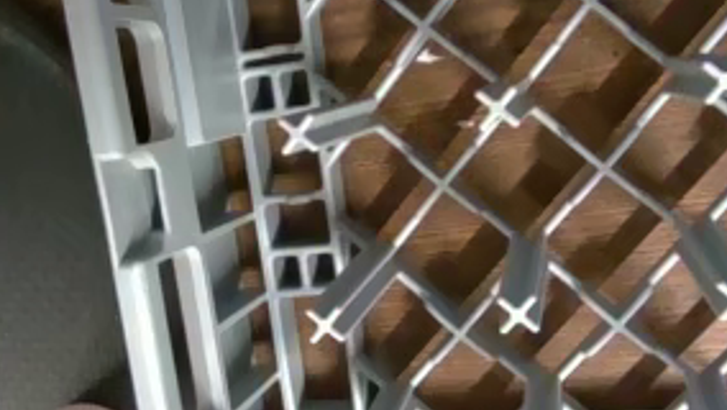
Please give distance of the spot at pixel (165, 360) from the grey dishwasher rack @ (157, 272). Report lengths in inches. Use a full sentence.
The estimated distance from the grey dishwasher rack @ (157, 272) to the spot at pixel (165, 360) is 1.0 in.

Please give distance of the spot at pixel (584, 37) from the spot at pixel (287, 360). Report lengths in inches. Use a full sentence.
The estimated distance from the spot at pixel (287, 360) to the spot at pixel (584, 37) is 6.4 in.

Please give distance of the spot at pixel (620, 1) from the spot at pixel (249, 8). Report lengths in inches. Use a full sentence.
The estimated distance from the spot at pixel (249, 8) to the spot at pixel (620, 1) is 5.3 in.

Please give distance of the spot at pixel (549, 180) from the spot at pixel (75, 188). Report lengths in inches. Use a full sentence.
The estimated distance from the spot at pixel (75, 188) to the spot at pixel (549, 180) is 7.7 in.

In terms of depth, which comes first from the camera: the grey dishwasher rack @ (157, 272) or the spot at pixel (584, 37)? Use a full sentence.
Between the grey dishwasher rack @ (157, 272) and the spot at pixel (584, 37), the one that comes first in depth is the grey dishwasher rack @ (157, 272).

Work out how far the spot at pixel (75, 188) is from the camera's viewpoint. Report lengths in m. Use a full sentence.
The distance between the lens and the spot at pixel (75, 188) is 0.350 m.

